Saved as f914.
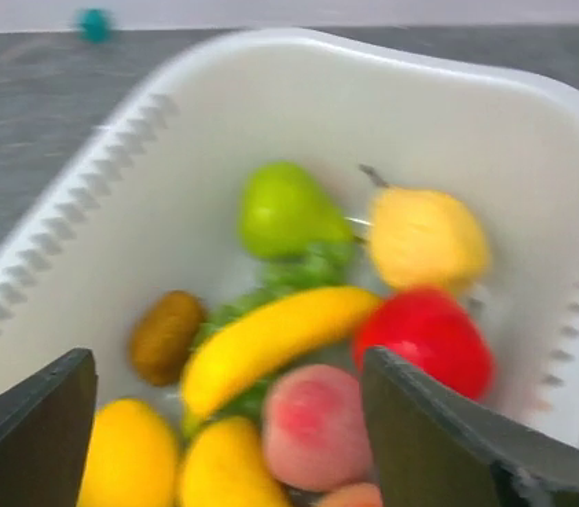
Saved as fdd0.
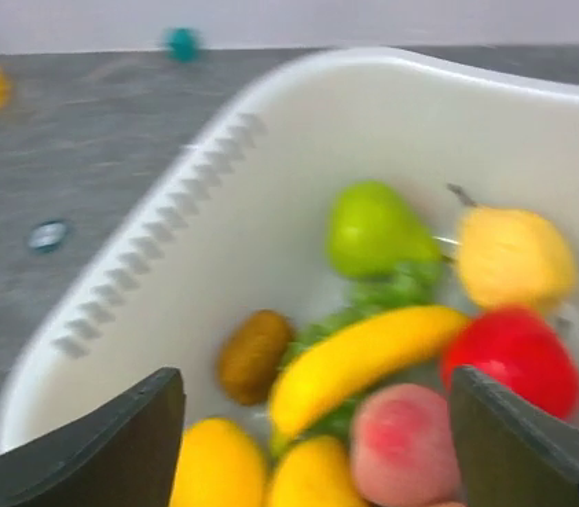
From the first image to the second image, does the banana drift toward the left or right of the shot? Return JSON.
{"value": "right"}

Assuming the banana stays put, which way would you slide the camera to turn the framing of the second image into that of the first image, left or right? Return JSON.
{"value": "right"}

